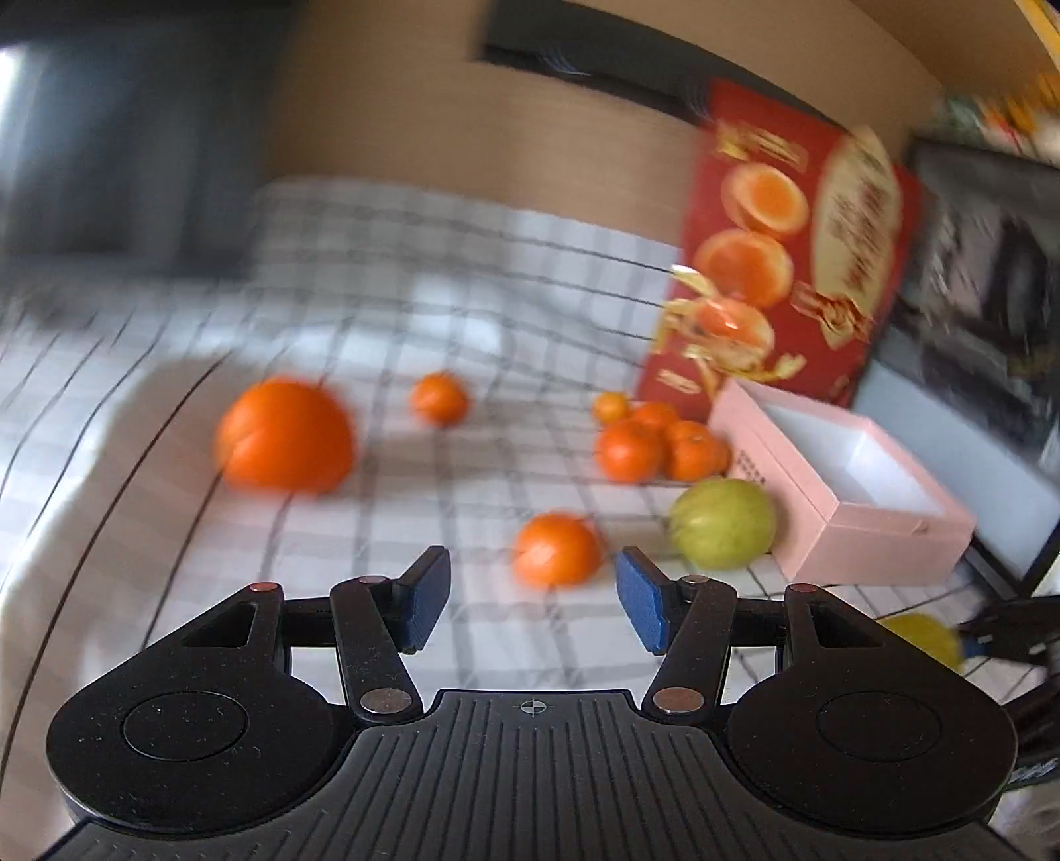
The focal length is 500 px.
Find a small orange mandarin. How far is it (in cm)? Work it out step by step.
Location: (556, 549)
Edge pixels: (512, 551), (605, 551)
Apparent size = 605 − 512 = 93 px
Real size ≈ 4.7 cm
Depth = focal length × real size / apparent size = 500 × 4.7 / 93 = 25.3 cm
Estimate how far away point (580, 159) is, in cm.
43.3
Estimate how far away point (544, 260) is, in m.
0.47
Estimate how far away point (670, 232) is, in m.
0.48
